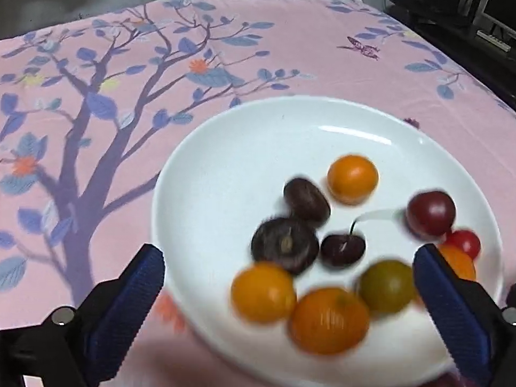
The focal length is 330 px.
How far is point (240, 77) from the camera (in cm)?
37.5
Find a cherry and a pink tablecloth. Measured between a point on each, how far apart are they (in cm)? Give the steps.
Cherry: at (342, 249), depth ≈ 19.7 cm
Pink tablecloth: at (26, 182), depth ≈ 21.9 cm
Difference across the image ≈ 26.4 cm
Depth difference = 21.9 − 19.7 = 2.2 cm
Straight-line distance = √(difference across the image² + depth difference²) = √(26.4² + 2.2²) = 26.5 cm
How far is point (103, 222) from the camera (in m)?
0.212
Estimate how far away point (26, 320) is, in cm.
14.4
